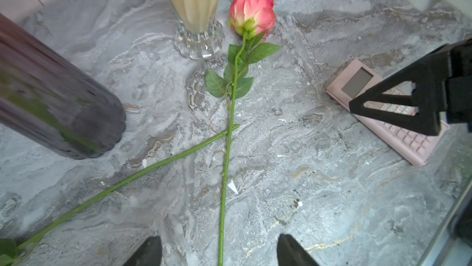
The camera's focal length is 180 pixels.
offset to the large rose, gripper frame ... Right: 5 cm, up: 12 cm, forward: 26 cm
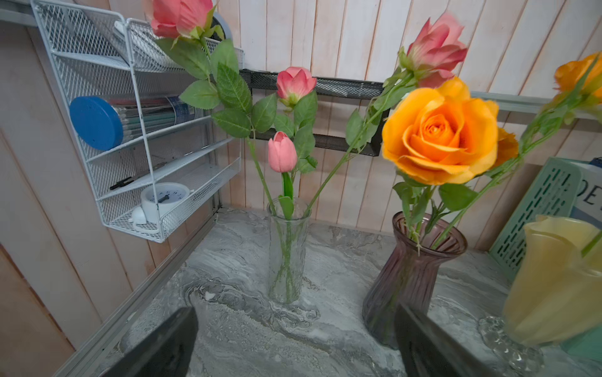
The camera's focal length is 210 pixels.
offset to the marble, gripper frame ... Left: 7 cm, down: 29 cm, forward: 16 cm
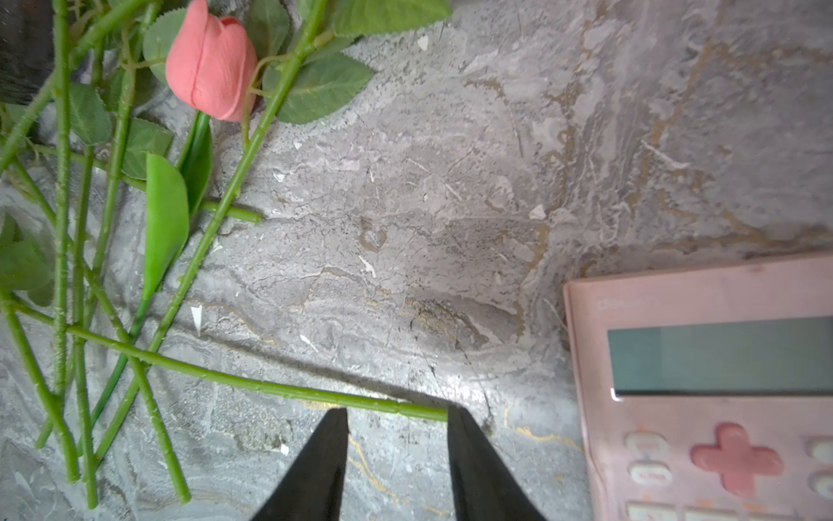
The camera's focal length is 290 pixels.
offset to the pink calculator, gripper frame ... Right: 10 cm, up: 2 cm, forward: 1 cm
